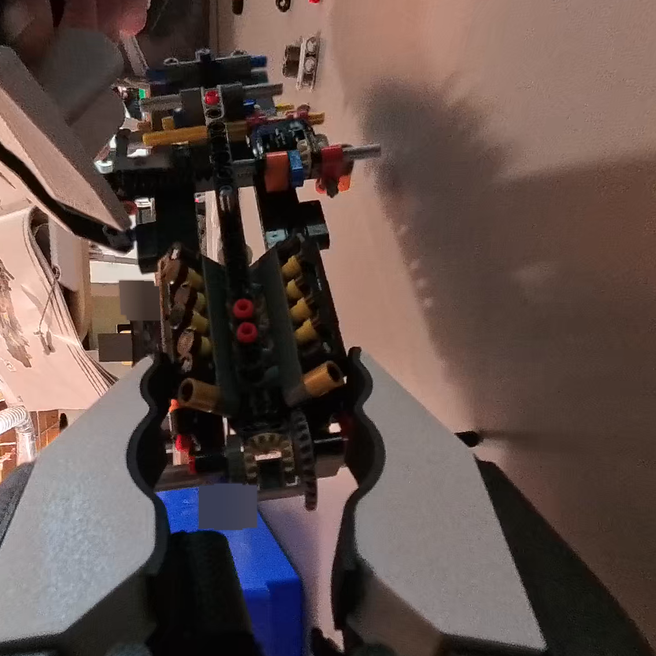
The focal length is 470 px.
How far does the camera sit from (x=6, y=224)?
0.439 m

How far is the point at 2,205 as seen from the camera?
0.493m

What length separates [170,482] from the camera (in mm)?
118

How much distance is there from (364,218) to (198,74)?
86 mm

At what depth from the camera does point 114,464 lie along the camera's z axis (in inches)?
3.21

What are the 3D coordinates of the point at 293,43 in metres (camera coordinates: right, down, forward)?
(-0.025, -0.165, 0.311)

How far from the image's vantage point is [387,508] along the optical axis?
0.079 m

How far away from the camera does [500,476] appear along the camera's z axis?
3.55 inches

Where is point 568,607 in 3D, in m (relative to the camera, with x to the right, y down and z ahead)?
(0.033, 0.040, 0.065)

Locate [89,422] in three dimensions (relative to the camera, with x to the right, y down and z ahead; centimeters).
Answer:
(-5.2, 2.1, 9.3)

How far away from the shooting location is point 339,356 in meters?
0.129

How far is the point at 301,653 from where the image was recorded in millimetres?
279

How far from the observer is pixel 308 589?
0.890 ft

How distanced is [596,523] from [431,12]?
0.515 feet
